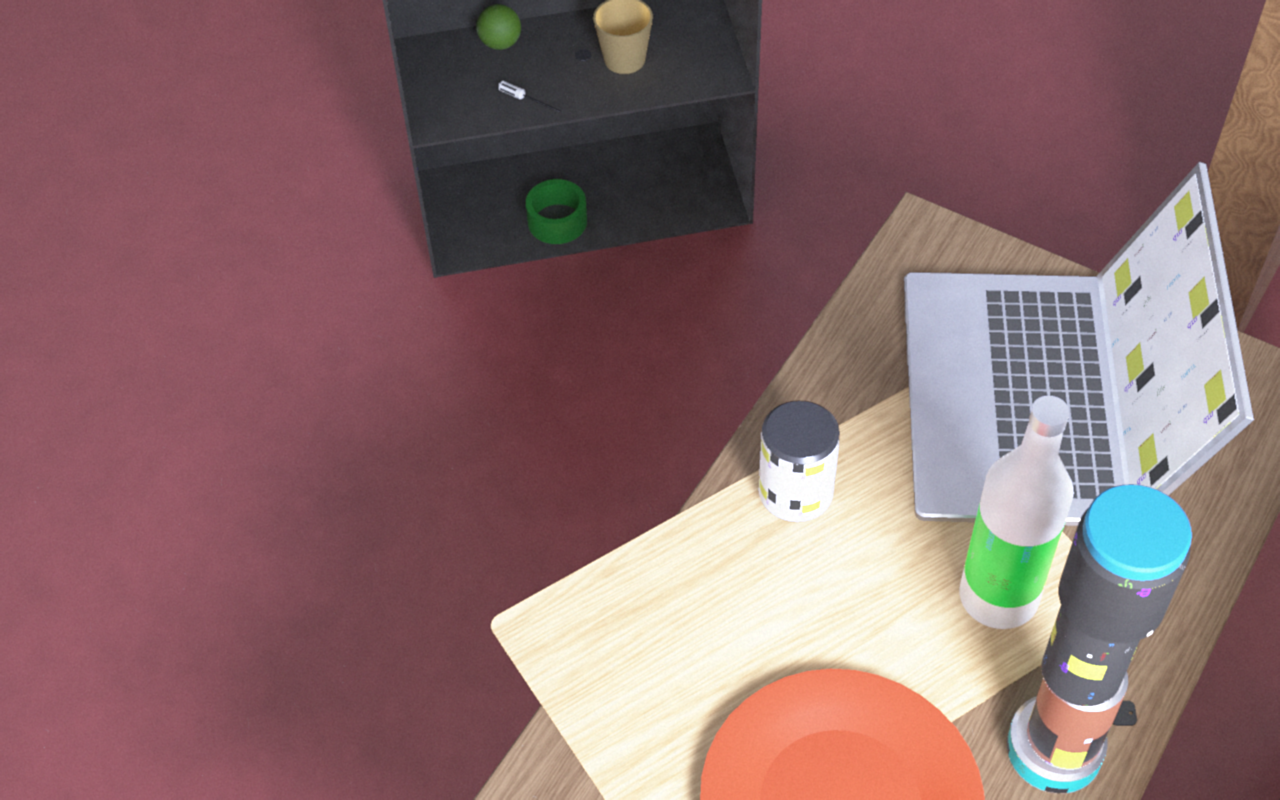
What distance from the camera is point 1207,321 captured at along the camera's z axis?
5.501ft

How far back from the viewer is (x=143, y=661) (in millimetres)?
2413

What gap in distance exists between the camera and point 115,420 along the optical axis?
2653 millimetres

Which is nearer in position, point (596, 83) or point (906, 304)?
point (906, 304)

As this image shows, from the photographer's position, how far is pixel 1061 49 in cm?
307.3

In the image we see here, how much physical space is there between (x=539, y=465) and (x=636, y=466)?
14.2 cm

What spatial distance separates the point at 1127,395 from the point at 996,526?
0.319 m

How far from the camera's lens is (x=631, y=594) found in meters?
1.706

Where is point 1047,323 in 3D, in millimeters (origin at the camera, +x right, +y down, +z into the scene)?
(431, -81, 1872)

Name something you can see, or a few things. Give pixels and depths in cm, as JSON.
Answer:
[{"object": "bottle", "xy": [1019, 523], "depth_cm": 152.6}, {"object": "can", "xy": [798, 460], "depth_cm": 166.2}]

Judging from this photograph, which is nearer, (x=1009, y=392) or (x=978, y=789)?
(x=978, y=789)

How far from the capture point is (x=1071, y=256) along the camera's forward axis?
279.6 cm

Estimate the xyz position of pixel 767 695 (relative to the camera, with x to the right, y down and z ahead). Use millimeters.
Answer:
(116, 270, 1617)

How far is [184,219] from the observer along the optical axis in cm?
288.9

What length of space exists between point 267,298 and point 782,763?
4.829 ft

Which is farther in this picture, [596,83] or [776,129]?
[776,129]

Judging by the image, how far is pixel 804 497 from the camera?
1.709m

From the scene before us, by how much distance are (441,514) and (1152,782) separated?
1.033 metres
